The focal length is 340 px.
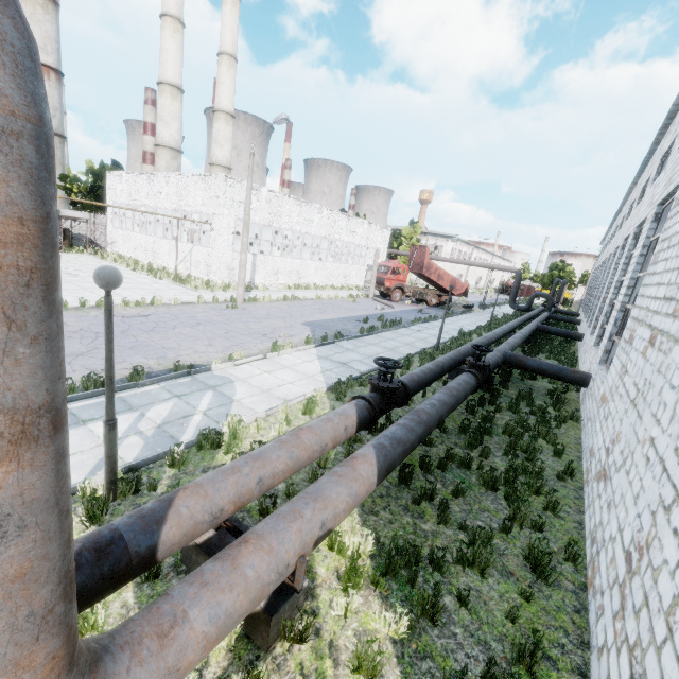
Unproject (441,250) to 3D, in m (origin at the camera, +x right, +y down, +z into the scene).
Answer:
(20.60, -17.83, 68.31)

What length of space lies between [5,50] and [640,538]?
591cm

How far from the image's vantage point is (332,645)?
3.69 meters

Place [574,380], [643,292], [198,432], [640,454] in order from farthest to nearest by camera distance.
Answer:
[574,380], [643,292], [198,432], [640,454]

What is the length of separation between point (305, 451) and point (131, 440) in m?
3.77

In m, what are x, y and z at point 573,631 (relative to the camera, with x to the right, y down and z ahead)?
(2.93, 3.67, 4.26)

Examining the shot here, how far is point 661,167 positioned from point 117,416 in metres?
20.2

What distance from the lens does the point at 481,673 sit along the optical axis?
3562mm

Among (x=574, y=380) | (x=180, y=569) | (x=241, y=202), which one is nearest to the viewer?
(x=180, y=569)

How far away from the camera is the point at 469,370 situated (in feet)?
32.4

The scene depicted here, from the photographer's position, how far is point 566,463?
7.62 metres

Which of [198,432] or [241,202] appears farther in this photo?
[241,202]

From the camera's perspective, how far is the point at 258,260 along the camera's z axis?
2838 centimetres

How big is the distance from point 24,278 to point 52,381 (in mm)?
438

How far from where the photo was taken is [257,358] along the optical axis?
1181 centimetres

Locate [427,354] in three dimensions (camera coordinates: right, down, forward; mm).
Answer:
(3859, 678, 14969)

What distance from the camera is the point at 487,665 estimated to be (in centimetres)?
366

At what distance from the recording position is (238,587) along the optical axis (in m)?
2.91

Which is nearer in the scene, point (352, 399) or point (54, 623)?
point (54, 623)

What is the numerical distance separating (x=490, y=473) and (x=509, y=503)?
2.18 ft

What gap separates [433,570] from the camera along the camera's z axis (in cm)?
473

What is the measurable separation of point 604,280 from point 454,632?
81.2ft

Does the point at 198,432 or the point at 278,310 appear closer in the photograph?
the point at 198,432
